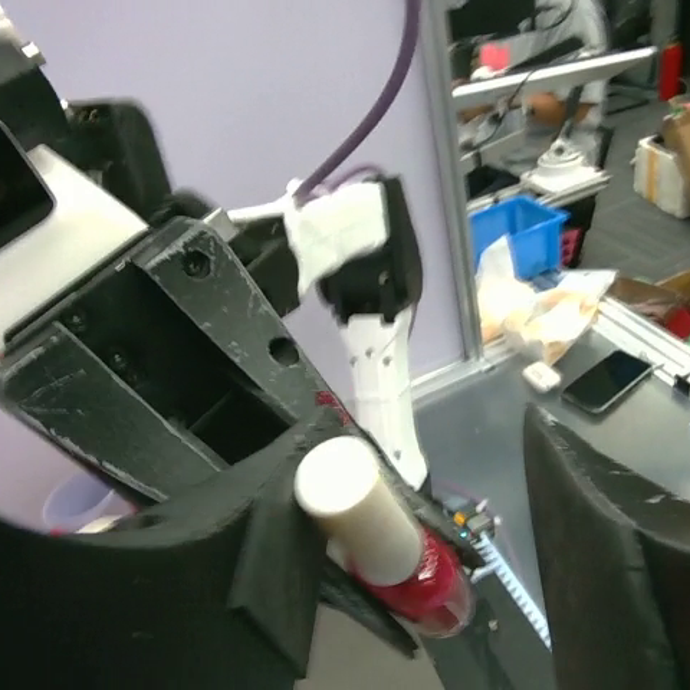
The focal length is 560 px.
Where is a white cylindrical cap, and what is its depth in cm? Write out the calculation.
Pixel: (342, 492)
Endpoints: (327, 533), (393, 493)
Span in the image = sqrt((393 - 327)^2 + (533 - 493)^2) = 77 px
Real span ≈ 1.5 cm
Distance from the camera = focal length * real span / span in the image = 560 * 1.5 / 77 = 10.9 cm
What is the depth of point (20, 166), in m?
0.13
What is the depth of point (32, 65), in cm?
12.8
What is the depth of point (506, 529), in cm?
71.0
